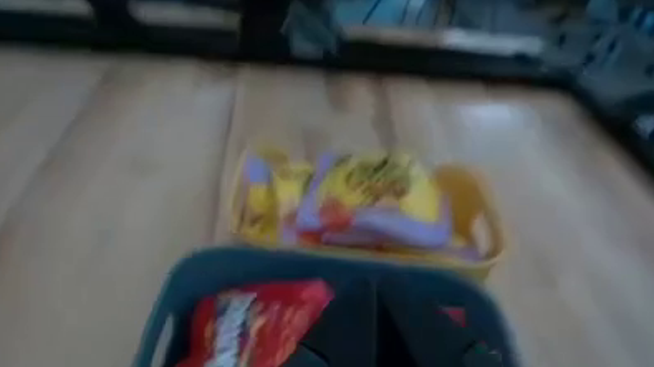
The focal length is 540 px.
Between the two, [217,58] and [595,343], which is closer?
[595,343]

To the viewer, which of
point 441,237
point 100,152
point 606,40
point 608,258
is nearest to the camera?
point 441,237

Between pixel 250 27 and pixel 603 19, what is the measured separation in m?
4.034

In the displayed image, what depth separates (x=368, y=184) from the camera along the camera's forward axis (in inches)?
11.82

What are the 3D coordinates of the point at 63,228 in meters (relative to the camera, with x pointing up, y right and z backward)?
(-0.030, -0.172, -0.344)

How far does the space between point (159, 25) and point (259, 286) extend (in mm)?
449

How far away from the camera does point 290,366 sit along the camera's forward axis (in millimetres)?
67

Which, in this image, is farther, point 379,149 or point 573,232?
point 379,149

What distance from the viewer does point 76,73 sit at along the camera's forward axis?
536 millimetres

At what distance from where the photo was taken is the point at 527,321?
1.087ft

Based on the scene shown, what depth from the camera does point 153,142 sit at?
445 millimetres

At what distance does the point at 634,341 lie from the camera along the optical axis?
1.078 feet

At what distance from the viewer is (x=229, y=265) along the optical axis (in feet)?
0.865

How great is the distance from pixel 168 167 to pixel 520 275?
0.887ft

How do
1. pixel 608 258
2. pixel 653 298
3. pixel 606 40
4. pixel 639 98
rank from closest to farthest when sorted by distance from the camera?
pixel 653 298 < pixel 608 258 < pixel 639 98 < pixel 606 40

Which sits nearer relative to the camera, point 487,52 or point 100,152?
point 100,152

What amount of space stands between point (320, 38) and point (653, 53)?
389.8 centimetres

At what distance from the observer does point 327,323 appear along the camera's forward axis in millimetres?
81

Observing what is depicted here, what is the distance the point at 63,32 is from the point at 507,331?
54.6 centimetres

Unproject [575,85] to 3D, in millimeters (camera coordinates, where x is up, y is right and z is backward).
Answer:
(115, 290, -646)

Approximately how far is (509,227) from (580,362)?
124 mm

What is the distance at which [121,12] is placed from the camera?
0.573 m

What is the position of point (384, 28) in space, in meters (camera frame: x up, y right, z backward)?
(0.206, 0.077, -0.732)
